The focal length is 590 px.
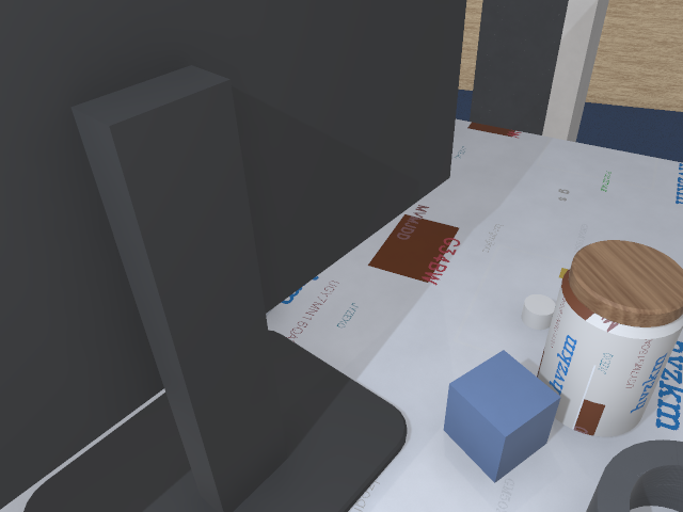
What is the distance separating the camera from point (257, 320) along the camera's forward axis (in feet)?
1.065

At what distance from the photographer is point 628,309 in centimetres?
35.1

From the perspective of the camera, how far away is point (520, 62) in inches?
80.53

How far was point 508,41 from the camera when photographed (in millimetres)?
2023

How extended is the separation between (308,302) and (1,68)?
371 mm

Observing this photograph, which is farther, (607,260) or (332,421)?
(332,421)

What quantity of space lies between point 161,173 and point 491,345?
0.347 m

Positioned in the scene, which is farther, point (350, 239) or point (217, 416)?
point (350, 239)

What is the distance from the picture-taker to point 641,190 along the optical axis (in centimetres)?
68.6

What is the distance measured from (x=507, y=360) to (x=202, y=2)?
30.2 centimetres

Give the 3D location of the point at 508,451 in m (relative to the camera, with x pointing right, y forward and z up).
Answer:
(0.110, 0.386, -0.129)

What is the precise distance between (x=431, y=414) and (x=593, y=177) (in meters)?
0.417

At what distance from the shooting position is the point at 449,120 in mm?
456

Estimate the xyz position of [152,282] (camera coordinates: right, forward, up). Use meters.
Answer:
(-0.081, 0.261, -0.011)

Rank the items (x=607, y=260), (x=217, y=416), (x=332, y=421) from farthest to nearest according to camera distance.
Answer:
(x=332, y=421)
(x=607, y=260)
(x=217, y=416)

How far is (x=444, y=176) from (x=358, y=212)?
11.3cm

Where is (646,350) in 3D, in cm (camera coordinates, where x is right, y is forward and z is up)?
(19.2, 36.3, -5.9)

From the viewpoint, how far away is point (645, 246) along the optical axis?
0.396 metres

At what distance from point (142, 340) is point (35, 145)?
4.52 inches

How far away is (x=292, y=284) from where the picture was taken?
38.3cm

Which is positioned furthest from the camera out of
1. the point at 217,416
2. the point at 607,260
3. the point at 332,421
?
the point at 332,421

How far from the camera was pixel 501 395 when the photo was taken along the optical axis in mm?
395
